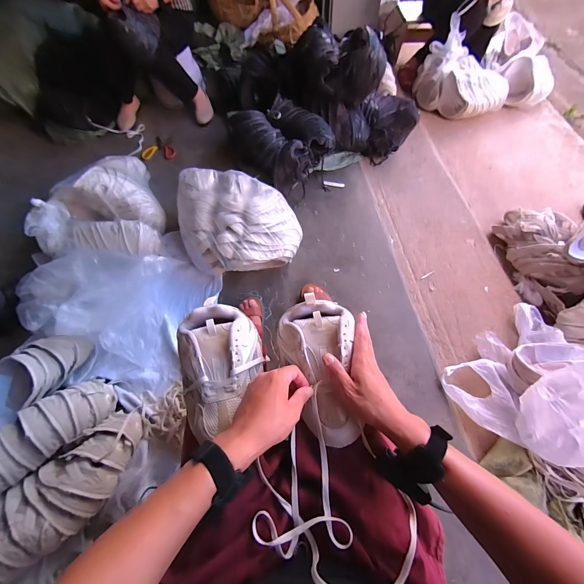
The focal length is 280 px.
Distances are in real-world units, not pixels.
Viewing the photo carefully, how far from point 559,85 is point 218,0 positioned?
6.336 feet

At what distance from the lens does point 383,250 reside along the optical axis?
3.567ft

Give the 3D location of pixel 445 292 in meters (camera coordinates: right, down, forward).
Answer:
(0.546, 0.001, 1.015)

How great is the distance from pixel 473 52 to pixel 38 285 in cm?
205.3

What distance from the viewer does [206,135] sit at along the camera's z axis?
4.456ft

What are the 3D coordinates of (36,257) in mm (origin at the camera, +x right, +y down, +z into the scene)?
(-914, -124, 1016)

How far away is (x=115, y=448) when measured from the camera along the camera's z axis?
2.337ft

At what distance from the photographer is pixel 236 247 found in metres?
0.918

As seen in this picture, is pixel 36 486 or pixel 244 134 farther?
pixel 244 134

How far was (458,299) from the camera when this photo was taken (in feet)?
3.266

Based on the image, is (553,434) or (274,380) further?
(553,434)

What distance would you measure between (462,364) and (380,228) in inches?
22.53

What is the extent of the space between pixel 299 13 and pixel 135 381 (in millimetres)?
1908

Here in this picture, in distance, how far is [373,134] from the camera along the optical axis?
1.205 m

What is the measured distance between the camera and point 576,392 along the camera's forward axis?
25.71 inches

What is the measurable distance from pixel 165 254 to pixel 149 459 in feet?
2.155

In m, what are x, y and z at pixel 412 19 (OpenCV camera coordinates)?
(0.660, -1.486, 1.551)

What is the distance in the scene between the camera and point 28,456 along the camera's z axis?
703mm

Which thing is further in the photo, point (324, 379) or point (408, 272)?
point (408, 272)

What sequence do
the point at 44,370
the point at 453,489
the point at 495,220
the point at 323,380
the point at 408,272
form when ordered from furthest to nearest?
1. the point at 495,220
2. the point at 408,272
3. the point at 44,370
4. the point at 323,380
5. the point at 453,489

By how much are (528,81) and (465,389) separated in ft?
4.975

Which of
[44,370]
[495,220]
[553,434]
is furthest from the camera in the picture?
[495,220]

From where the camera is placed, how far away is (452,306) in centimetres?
98.5
